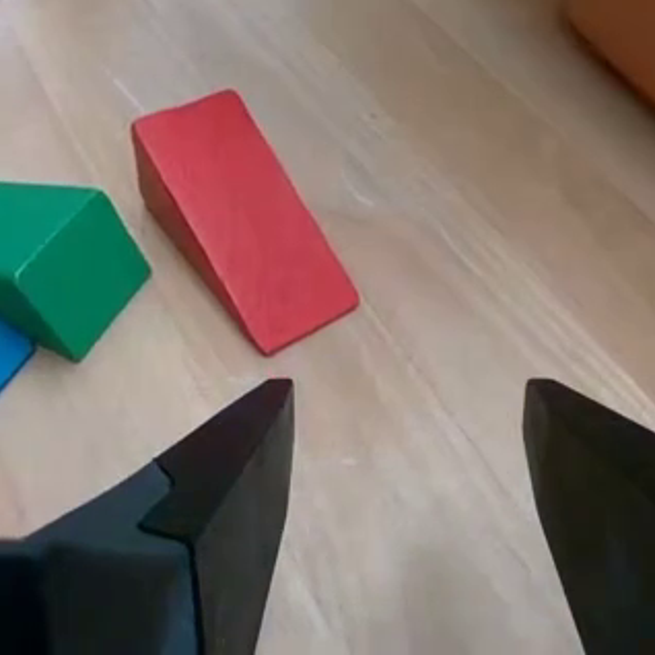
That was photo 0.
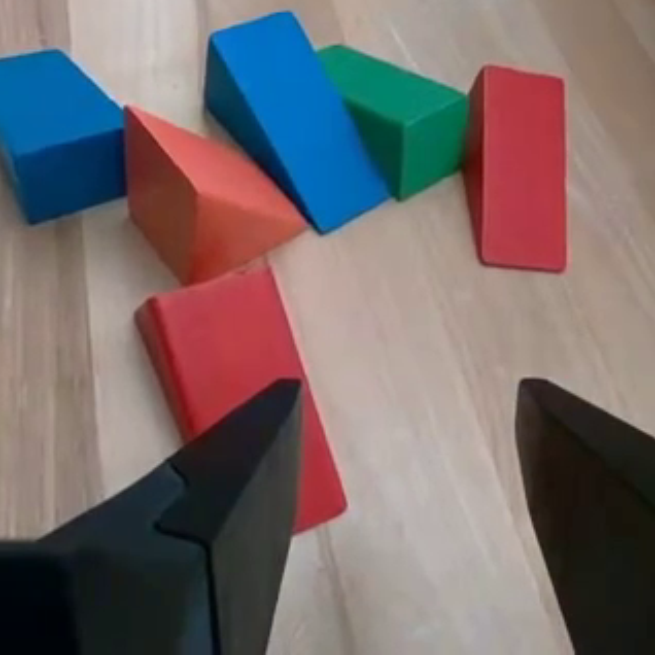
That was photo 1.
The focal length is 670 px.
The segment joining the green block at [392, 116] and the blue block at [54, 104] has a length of 9.1 cm.
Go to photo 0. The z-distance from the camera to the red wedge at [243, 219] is 16.1 cm.
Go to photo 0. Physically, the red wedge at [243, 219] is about 6.5 cm in length.
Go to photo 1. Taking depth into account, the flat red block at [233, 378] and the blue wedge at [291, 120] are 8.3 cm apart.
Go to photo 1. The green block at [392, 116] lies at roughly 19.4 cm from the camera.
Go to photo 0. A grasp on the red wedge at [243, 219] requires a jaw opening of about 3.2 cm.
